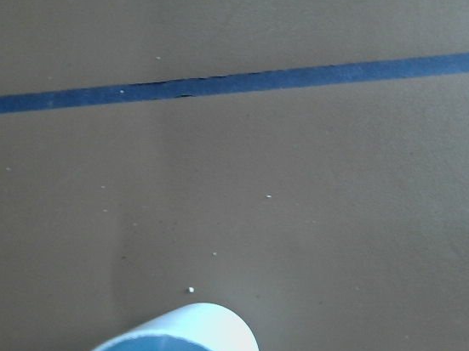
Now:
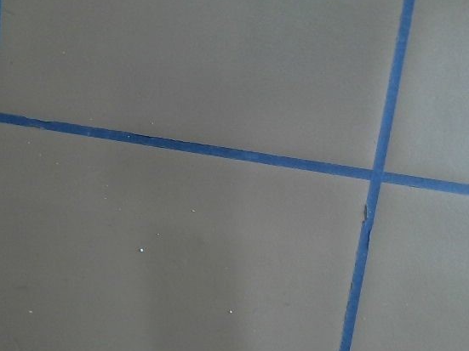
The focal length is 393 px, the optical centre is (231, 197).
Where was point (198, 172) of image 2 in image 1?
[261, 123]
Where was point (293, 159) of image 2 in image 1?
[429, 58]
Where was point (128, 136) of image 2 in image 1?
[122, 91]
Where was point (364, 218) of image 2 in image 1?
out of view
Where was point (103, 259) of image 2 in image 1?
[123, 322]
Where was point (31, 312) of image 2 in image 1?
out of view
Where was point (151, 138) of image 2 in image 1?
[163, 84]
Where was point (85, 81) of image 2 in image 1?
[28, 16]
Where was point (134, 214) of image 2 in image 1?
[161, 227]
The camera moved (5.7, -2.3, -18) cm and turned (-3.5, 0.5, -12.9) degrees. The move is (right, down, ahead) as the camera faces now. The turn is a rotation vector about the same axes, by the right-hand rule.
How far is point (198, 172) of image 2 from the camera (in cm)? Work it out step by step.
Match in image 1: (261, 123)
Lens distortion: small
Without the rotation = (261, 123) rotated by (3.5, -0.5, 12.9) degrees = (277, 106)
Parallax in x = 277 − 198 = 79 px
Pixels from centre = 277 − 231 = 46 px
Depth = (focal length × move right − pixels from centre × move ahead) / parallax = (393 × 5.7 − 46 × (-18)) / 79 = (2240.1 − (-828)) / 79 = 3068.1 / 79 = 38.8 cm
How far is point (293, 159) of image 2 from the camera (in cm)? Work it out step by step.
Match in image 1: (429, 58)
Lens distortion: small
Without the rotation = (429, 58) rotated by (3.5, -0.5, 12.9) degrees = (458, 80)
Parallax in x = 458 − 293 = 165 px
Pixels from centre = 458 − 231 = 227 px
Depth = (focal length × move right − pixels from centre × move ahead) / parallax = (393 × 5.7 − 227 × (-18)) / 165 = (2240.1 − (-4086)) / 165 = 6326.1 / 165 = 38.3 cm
